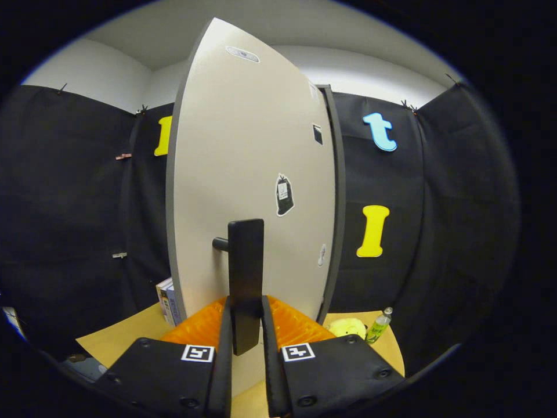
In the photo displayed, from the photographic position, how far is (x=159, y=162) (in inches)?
34.72

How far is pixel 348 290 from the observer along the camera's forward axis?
860 mm

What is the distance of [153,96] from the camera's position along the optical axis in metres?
0.919

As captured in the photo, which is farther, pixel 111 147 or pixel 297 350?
pixel 111 147

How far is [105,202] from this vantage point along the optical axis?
0.733 metres

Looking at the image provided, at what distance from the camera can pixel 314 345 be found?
0.212ft

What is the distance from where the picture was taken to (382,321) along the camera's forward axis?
1.398 ft

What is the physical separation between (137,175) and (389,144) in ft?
4.626

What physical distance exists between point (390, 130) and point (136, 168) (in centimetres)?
145.5

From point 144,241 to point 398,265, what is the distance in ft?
4.679

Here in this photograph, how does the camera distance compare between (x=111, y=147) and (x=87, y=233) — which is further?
(x=111, y=147)

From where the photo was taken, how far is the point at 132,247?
0.852m

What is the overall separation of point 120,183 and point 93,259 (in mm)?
547

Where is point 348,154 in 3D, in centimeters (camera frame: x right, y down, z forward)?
(34.7, -30.1, 84.2)

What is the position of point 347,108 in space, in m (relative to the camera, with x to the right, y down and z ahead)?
(0.397, -0.615, 0.840)

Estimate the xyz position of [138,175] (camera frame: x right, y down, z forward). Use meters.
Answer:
(-0.795, -0.237, 0.872)

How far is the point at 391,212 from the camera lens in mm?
828

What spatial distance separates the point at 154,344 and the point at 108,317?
4.048 feet

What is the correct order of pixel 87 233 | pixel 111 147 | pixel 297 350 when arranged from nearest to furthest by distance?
1. pixel 297 350
2. pixel 87 233
3. pixel 111 147

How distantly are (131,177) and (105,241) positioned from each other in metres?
0.460

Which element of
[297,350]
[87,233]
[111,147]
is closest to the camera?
[297,350]

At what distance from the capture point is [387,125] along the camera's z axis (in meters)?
0.808
